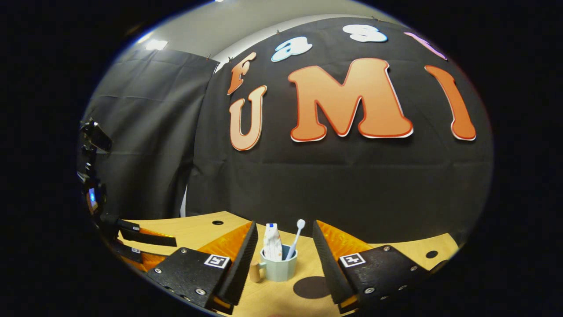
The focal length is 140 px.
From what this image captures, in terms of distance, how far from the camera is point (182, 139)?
0.695m

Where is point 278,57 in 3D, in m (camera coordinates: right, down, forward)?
(-0.023, -0.551, 0.477)

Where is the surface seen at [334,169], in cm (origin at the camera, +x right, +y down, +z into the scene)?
(14.2, 2.2, 37.0)

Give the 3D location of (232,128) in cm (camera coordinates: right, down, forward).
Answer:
(-24.8, -19.0, 64.7)

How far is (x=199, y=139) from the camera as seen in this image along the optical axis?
749mm

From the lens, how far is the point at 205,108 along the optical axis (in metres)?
0.754

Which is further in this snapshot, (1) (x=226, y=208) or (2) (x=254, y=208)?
(1) (x=226, y=208)

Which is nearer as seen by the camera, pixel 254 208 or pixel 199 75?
pixel 254 208

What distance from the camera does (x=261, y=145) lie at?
0.523m

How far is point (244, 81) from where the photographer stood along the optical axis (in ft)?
1.992

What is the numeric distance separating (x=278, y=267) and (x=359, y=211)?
0.882 feet

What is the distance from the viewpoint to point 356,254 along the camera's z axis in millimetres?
63

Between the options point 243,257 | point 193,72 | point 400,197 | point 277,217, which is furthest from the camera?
point 193,72

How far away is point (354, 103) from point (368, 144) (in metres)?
0.131

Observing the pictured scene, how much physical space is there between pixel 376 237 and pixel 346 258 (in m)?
0.395

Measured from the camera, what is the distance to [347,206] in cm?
35.6

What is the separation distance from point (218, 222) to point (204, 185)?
1.017 feet

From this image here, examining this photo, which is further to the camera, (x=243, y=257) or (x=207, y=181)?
(x=207, y=181)

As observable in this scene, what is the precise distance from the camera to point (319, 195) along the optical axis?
1.325 feet

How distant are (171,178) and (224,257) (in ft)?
2.821

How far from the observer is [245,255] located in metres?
0.085

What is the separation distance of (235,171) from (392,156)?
61.9 centimetres

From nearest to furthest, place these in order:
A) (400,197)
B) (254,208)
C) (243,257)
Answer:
(243,257) → (400,197) → (254,208)
